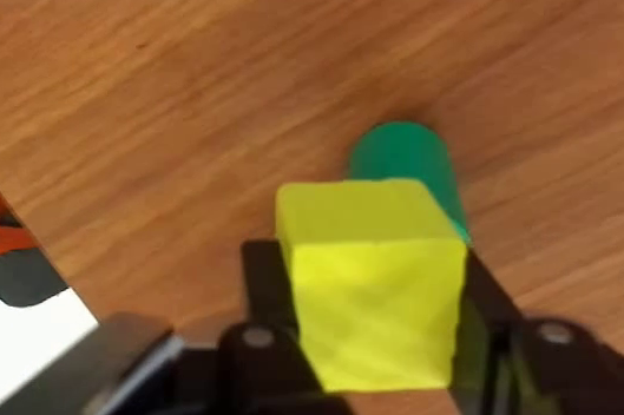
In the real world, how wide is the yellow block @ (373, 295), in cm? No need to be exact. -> Around 3 centimetres across.
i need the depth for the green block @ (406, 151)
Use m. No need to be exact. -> Roughly 0.24 metres.
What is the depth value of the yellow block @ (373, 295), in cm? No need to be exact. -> Approximately 15 centimetres.
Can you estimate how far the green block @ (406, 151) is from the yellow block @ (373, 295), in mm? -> 98 millimetres or so.
